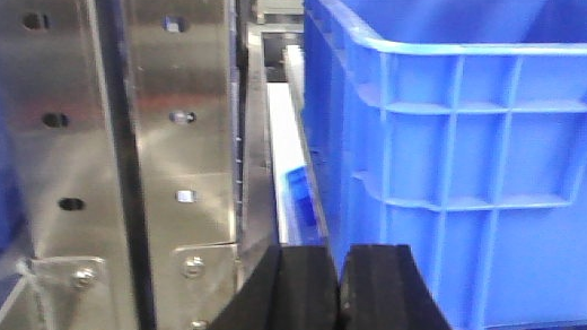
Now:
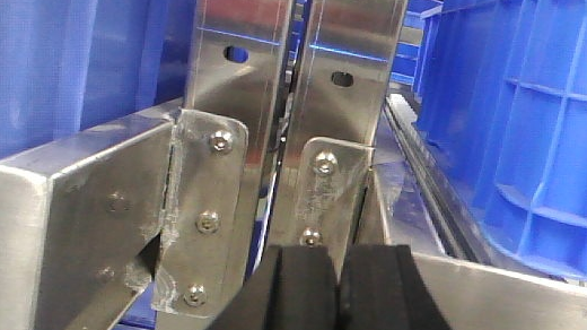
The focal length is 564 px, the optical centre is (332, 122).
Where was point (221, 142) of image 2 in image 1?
[83, 280]
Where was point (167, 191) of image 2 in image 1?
[44, 328]
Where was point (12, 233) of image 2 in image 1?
out of view
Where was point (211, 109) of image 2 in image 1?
[63, 251]
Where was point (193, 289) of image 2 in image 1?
out of view
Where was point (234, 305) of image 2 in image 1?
on the gripper
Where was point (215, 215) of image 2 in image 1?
out of view
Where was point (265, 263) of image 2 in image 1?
on the gripper
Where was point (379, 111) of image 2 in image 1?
[233, 210]
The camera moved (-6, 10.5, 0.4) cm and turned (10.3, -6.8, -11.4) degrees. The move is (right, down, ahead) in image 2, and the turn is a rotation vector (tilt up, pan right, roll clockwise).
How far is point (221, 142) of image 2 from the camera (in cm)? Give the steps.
In image 1: (83, 280)
Lens distortion: small
Corrected for the turn = (83, 280) rotated by (-10.3, 6.8, 11.4) degrees = (111, 337)
Disparity in y = 337 − 142 = 195 px
Pixels from centre = 337 − 122 = 215 px
Depth = (focal length × move down − pixels from centre × move ahead) / disparity = (564 × 10.5 − 215 × 0.4) / 195 = (5922 − 86) / 195 = 5836 / 195 = 29.9 cm
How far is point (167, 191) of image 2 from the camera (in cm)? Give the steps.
In image 1: (44, 328)
Lens distortion: small
Corrected for the turn = (44, 328) rotated by (-10.3, 6.8, 11.4) degrees = (61, 378)
Disparity in y = 378 − 191 = 187 px
Pixels from centre = 378 − 122 = 256 px
Depth = (focal length × move down − pixels from centre × move ahead) / disparity = (564 × 10.5 − 256 × 0.4) / 187 = (5922 − 102.4) / 187 = 5819.6 / 187 = 31.1 cm
